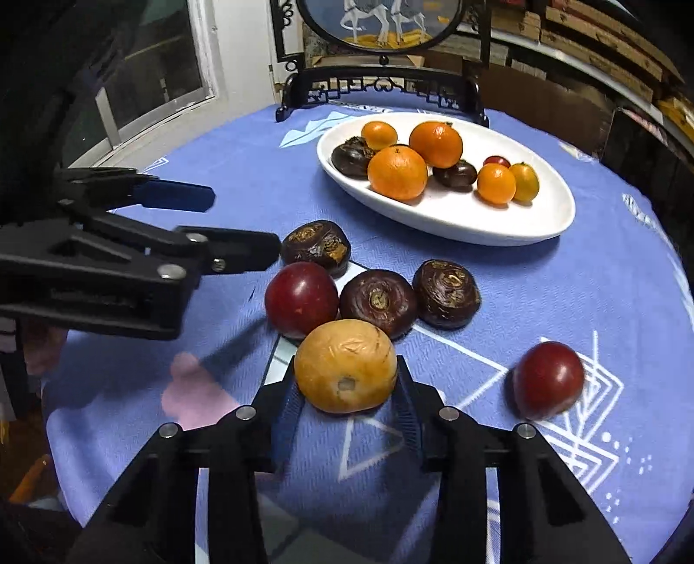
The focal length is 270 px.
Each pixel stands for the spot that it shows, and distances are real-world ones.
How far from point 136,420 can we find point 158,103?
1.395 metres

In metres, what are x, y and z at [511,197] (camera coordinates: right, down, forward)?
(0.139, -0.084, 0.188)

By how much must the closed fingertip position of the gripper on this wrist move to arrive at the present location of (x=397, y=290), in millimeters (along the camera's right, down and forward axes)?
(24, -39, 6)

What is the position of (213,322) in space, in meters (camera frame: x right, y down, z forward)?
(-0.084, 0.017, 0.150)

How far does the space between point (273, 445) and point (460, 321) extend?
4.27 inches

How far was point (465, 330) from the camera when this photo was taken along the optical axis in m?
0.141

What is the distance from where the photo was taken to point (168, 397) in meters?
0.118

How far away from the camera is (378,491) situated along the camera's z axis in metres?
0.093

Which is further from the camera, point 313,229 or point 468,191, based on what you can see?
point 468,191

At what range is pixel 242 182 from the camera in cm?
25.5

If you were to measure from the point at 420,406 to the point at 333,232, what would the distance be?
0.116m

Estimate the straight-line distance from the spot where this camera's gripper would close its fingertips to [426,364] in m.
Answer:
0.039

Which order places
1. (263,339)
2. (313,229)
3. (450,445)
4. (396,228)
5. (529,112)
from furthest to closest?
(529,112)
(396,228)
(313,229)
(263,339)
(450,445)

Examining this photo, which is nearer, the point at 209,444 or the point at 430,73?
the point at 209,444

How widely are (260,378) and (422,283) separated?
9.9 cm

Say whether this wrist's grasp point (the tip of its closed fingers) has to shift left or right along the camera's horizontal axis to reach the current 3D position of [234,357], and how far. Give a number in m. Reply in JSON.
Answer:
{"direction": "left", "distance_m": 0.065}

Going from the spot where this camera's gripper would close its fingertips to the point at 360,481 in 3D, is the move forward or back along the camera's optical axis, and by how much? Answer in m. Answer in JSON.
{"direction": "back", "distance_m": 0.033}

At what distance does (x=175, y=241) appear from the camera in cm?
6.8

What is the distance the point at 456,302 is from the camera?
13.0cm

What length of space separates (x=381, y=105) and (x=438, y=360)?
513 millimetres

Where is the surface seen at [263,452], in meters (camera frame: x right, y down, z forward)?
(-0.024, 0.043, 0.061)

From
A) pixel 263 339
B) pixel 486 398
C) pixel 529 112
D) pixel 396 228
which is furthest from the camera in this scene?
pixel 529 112

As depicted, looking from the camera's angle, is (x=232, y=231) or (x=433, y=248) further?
(x=433, y=248)

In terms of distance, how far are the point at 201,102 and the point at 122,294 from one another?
145.9cm

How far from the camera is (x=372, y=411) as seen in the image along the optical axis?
11.7cm

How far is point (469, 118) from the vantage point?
0.406 m

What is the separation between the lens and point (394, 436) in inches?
4.29
